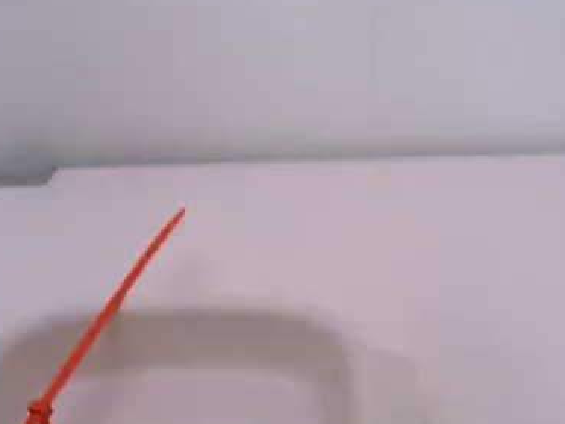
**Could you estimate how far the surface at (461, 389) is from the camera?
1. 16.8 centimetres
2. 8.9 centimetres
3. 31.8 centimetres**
3

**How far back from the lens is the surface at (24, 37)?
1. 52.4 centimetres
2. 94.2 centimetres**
1

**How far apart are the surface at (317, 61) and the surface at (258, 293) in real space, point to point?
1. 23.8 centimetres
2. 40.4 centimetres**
1

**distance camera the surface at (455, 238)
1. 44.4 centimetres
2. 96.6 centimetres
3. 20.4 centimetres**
1

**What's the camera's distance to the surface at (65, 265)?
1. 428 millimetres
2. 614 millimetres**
1

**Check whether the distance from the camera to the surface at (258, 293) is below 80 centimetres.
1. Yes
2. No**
1

